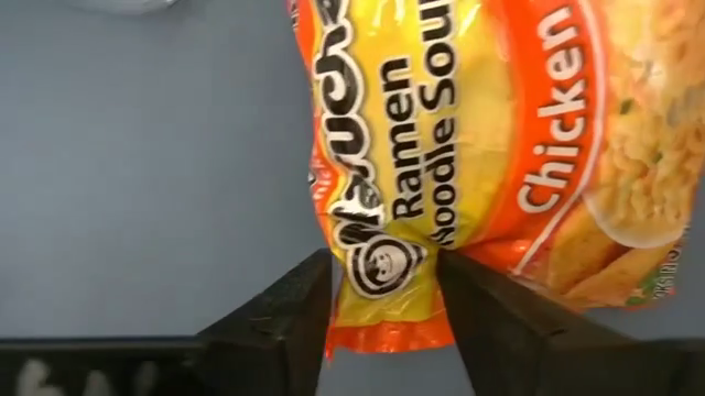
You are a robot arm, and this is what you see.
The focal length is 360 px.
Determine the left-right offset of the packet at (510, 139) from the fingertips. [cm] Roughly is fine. right by 3 centimetres
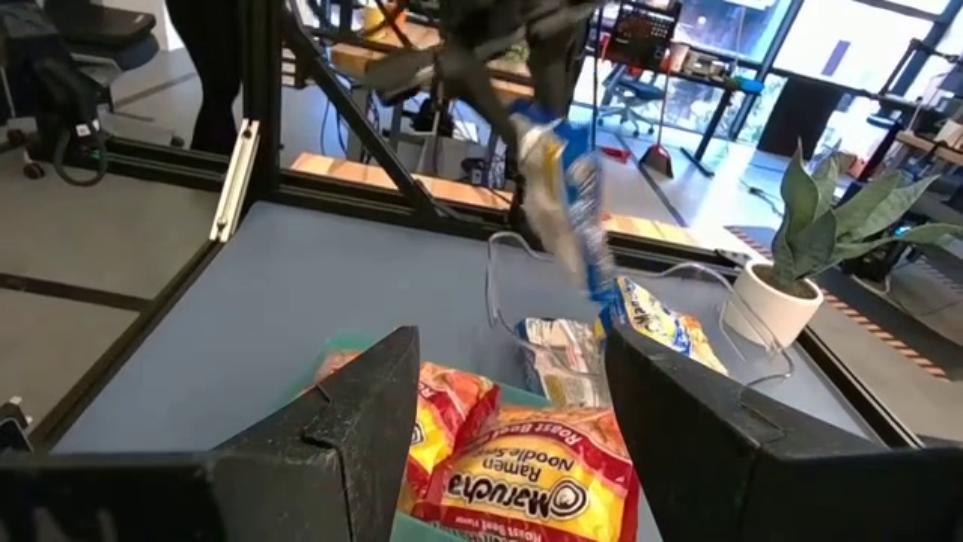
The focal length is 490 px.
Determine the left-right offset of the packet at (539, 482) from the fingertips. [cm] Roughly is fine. right by 2 centimetres
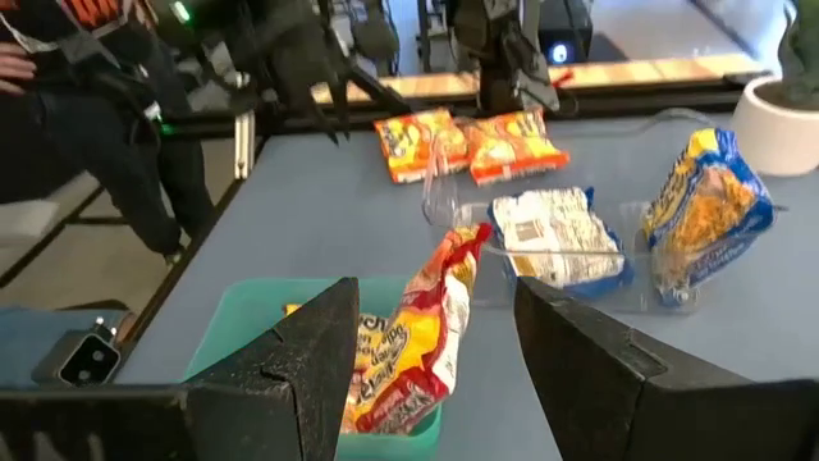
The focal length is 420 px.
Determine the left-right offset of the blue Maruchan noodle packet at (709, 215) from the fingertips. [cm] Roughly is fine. right by 21 centimetres
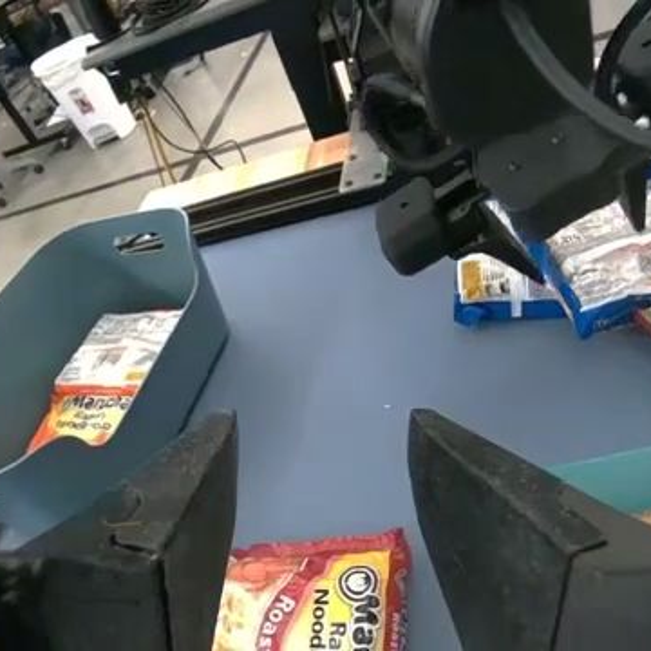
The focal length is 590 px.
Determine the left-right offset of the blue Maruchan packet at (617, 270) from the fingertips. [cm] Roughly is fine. right by 20 centimetres
